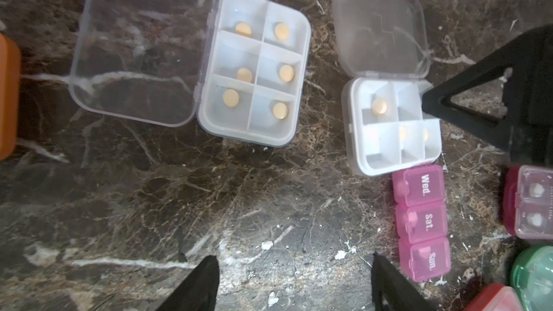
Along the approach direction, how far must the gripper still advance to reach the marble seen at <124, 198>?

about 4.8 centimeters

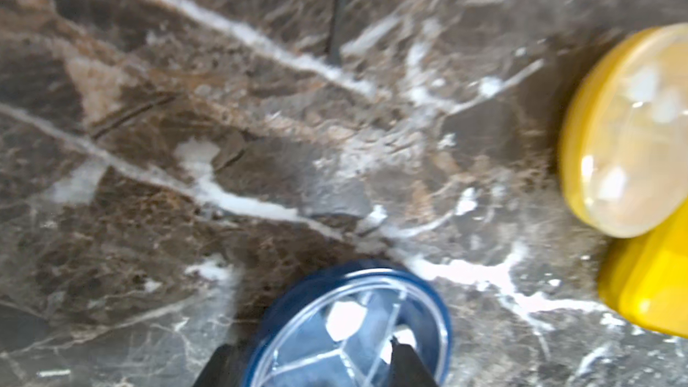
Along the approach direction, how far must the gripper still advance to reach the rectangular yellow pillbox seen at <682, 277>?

about 6.1 centimeters

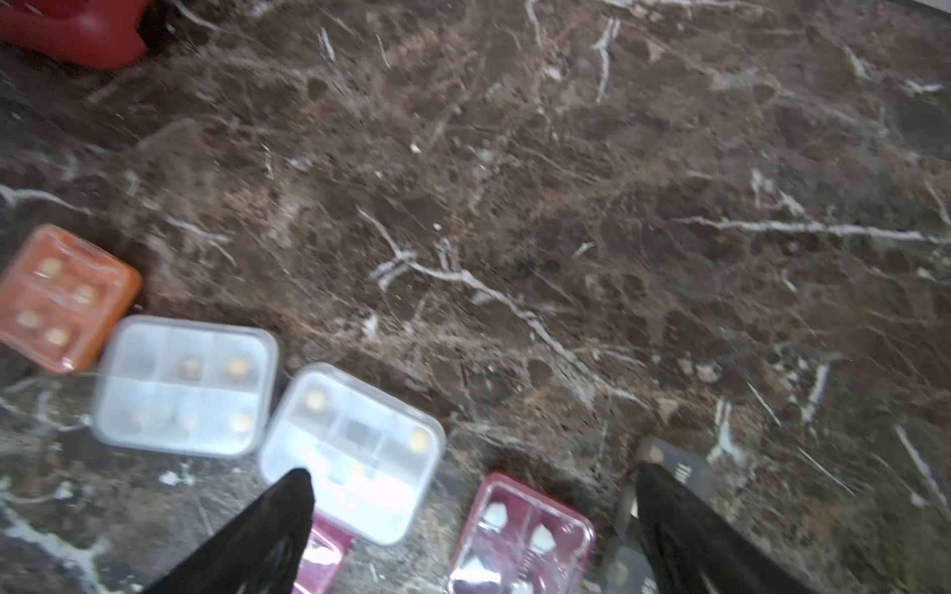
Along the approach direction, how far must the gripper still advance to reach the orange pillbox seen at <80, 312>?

about 11.7 centimeters

